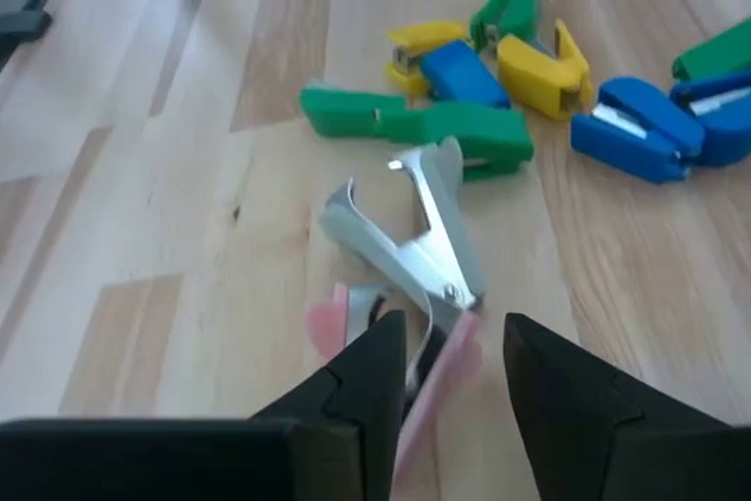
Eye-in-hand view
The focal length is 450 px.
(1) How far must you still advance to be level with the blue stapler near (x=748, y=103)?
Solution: 2.0 in
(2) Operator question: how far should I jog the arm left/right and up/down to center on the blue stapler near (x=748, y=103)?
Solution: 3.7 in right / 2.0 in up
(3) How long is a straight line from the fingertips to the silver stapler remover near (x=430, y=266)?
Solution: 1.2 in
